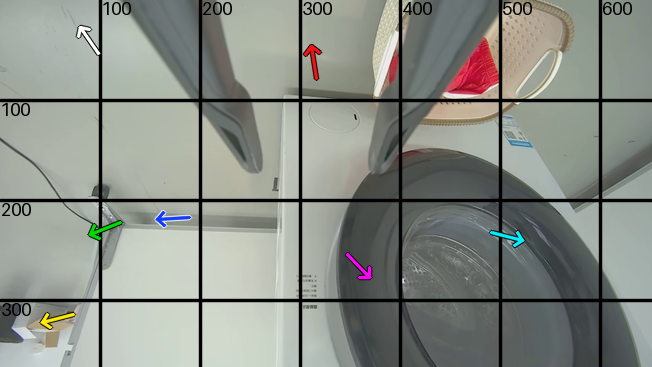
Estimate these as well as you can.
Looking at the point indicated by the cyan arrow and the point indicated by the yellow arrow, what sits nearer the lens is the point indicated by the cyan arrow.
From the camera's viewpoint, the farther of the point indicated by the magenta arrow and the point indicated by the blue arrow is the point indicated by the blue arrow.
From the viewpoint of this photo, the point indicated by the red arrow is 55.2 centimetres away.
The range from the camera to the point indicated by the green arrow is 122.6 centimetres.
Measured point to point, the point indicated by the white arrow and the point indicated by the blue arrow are 84.5 centimetres apart.
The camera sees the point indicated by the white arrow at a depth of 47.3 centimetres.
